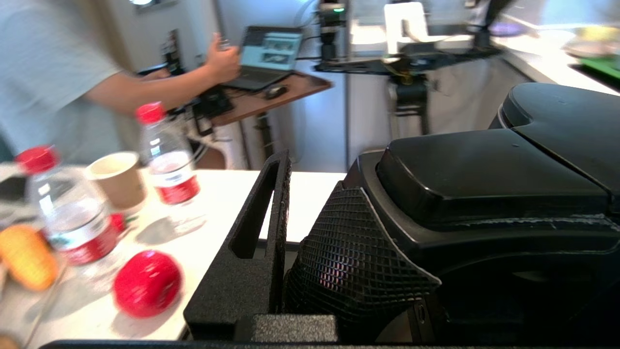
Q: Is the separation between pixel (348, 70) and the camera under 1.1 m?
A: no
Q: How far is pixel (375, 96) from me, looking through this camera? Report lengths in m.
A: 1.84 m
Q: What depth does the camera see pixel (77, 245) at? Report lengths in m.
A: 0.38 m
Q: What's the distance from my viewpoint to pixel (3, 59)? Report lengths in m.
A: 0.61 m
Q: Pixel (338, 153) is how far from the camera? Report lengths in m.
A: 2.12 m
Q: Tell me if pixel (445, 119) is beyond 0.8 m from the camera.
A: yes
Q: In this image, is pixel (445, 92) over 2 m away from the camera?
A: no
